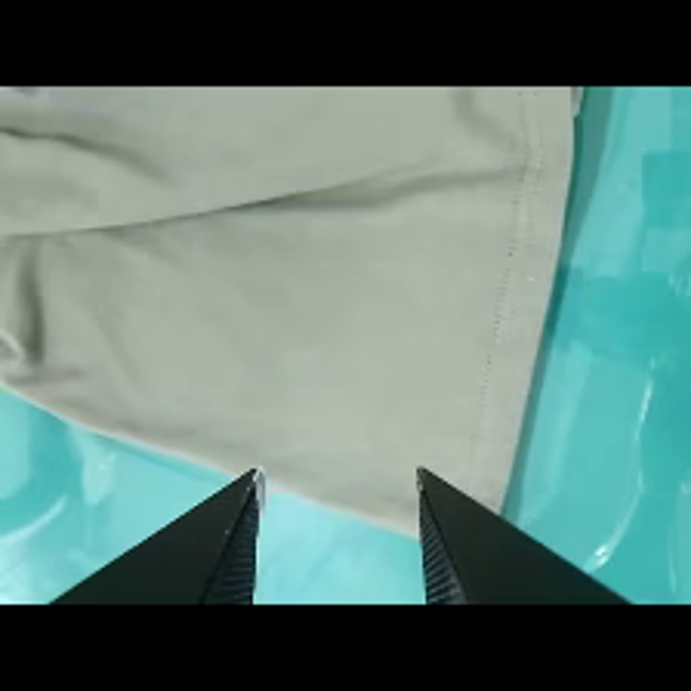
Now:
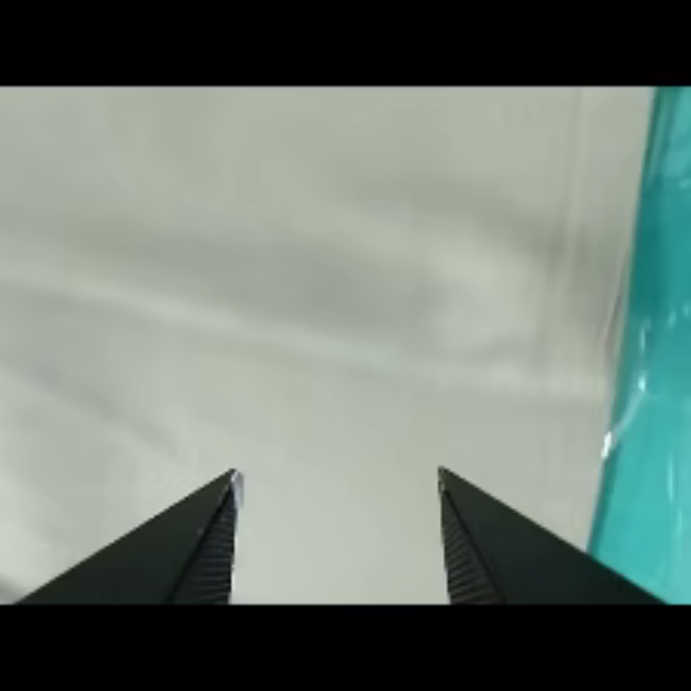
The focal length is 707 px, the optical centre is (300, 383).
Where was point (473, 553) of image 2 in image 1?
on the gripper
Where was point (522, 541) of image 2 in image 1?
on the gripper
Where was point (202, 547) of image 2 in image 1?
on the gripper
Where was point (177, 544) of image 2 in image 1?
on the gripper
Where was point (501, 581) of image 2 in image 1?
on the gripper
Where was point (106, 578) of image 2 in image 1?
on the gripper
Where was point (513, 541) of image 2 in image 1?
on the gripper
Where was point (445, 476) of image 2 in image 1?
on the gripper
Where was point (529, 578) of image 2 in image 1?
on the gripper
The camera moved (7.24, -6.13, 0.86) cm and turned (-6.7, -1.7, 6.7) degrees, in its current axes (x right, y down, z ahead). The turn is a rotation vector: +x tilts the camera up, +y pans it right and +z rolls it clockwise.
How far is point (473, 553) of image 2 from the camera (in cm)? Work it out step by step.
In image 1: it moves with the camera, so can't triangulate
Estimated depth ≈ 13.4 cm
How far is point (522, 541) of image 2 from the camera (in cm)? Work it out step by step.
In image 1: it moves with the camera, so can't triangulate
Estimated depth ≈ 12.3 cm
